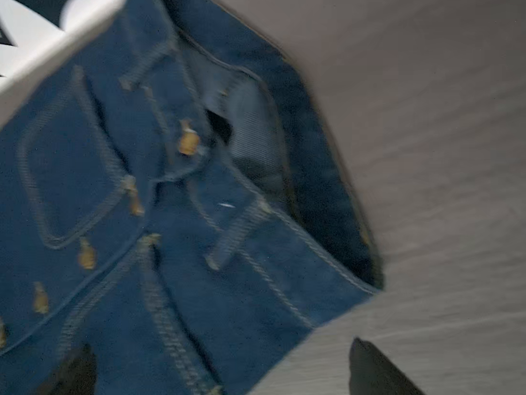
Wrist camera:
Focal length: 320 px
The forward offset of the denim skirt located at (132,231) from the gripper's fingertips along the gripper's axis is 17 cm.
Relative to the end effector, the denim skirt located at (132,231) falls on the left.
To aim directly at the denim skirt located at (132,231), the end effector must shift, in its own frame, down.
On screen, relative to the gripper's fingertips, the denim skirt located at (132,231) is higher.
